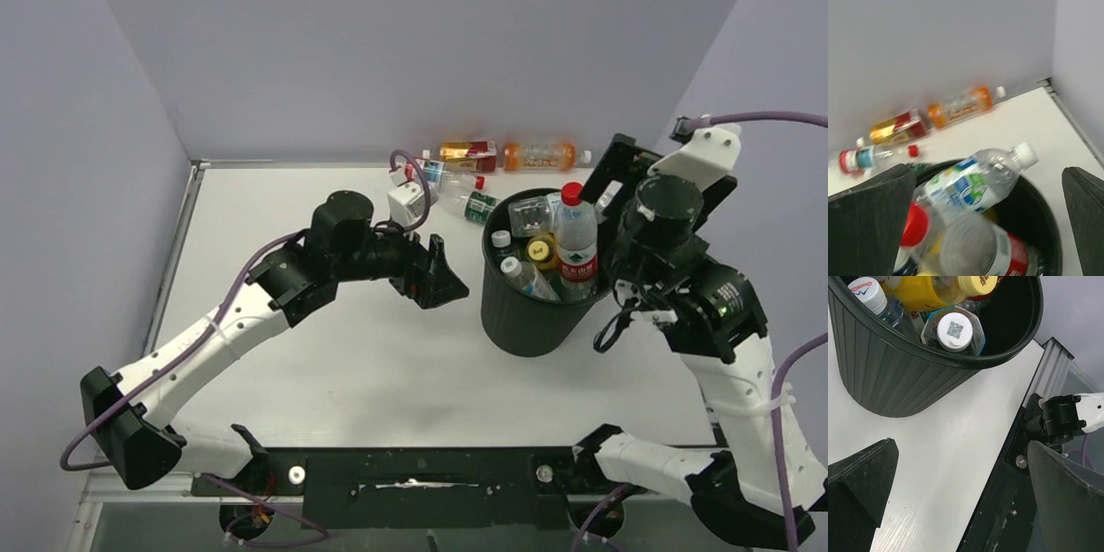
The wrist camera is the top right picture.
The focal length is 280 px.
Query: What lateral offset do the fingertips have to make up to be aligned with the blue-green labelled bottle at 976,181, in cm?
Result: Left 1.6 cm
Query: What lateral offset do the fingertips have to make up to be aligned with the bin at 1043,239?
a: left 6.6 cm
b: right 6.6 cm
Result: b
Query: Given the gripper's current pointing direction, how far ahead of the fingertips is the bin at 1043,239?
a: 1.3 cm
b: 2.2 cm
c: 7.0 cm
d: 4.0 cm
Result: d
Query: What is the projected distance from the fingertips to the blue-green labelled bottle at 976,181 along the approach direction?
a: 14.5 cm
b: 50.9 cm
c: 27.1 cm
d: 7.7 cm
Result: d
